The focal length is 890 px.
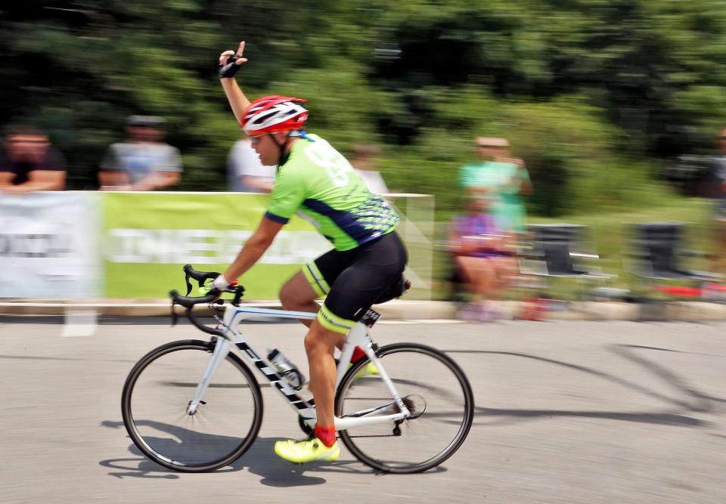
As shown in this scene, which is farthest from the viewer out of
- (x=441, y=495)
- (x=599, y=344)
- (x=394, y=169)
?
(x=394, y=169)

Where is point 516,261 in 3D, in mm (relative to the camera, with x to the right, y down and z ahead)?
(1483, 88, 8641)

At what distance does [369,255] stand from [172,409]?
1389 millimetres

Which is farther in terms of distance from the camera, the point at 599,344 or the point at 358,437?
the point at 599,344

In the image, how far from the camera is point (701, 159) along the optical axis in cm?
1416

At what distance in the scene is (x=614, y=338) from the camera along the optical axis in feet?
26.2

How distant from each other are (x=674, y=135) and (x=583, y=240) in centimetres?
649

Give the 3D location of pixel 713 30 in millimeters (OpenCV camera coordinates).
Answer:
(5442, -3440, 13852)

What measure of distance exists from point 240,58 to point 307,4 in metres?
7.51

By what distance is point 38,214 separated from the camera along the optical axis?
7957 millimetres

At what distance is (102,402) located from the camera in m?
6.02

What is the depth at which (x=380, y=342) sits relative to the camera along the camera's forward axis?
7590 mm

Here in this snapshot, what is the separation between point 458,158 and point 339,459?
787cm

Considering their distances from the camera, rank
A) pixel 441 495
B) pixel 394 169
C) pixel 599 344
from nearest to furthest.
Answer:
1. pixel 441 495
2. pixel 599 344
3. pixel 394 169

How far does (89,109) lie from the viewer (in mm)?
11758

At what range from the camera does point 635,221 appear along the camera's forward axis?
9.36 m

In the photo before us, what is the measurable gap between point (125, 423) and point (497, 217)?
4.71 meters

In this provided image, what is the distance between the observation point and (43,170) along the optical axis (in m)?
8.39

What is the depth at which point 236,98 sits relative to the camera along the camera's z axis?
213 inches

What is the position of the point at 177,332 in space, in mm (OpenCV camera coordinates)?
(-1628, 703, 7824)

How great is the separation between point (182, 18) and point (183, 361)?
7727 mm

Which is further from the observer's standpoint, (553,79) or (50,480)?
(553,79)

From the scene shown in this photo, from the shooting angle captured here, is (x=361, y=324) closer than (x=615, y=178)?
Yes
